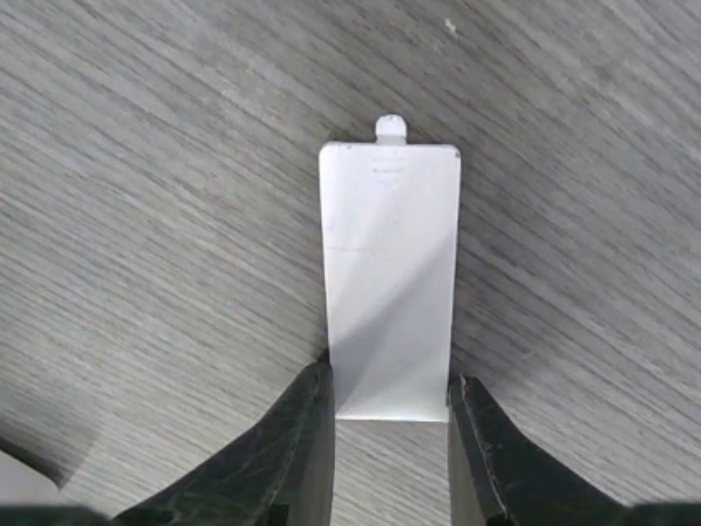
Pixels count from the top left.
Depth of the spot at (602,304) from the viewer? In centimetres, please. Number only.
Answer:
13.6
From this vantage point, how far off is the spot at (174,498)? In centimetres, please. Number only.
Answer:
8.1
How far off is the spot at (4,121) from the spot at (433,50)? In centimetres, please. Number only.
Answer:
7.4
